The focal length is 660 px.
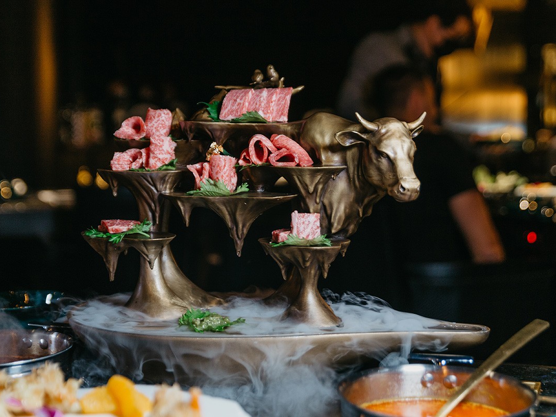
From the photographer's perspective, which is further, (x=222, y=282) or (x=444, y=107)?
(x=444, y=107)

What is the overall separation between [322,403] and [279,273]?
1613 millimetres

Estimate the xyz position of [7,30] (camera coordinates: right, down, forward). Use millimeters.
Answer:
(-2187, -1439, 5275)

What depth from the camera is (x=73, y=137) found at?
6.51 m

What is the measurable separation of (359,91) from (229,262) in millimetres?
1645

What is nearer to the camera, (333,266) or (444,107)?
(333,266)

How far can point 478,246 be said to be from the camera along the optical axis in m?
2.74

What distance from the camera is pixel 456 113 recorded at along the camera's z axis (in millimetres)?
8023

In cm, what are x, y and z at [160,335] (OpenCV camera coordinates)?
(-19, 21, 108)

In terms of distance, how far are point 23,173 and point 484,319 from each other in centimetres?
464

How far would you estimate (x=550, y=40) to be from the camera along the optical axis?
7.15 metres

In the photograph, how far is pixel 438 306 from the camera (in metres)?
2.14

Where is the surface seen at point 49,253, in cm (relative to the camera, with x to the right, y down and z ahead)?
(-132, 26, 378)

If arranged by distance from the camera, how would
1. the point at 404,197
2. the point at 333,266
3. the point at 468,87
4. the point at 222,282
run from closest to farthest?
the point at 404,197 → the point at 333,266 → the point at 222,282 → the point at 468,87

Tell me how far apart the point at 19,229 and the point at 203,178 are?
2.83 meters

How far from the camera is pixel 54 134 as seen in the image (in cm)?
633

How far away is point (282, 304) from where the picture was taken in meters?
1.30

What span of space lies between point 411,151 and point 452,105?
23.7 feet

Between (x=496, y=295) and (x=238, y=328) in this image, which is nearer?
(x=238, y=328)

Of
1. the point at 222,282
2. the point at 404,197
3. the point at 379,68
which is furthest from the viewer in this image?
the point at 379,68

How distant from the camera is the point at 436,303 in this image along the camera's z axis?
2.14 metres

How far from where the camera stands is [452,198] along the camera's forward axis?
267 cm

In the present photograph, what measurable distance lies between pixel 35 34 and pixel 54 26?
60 cm
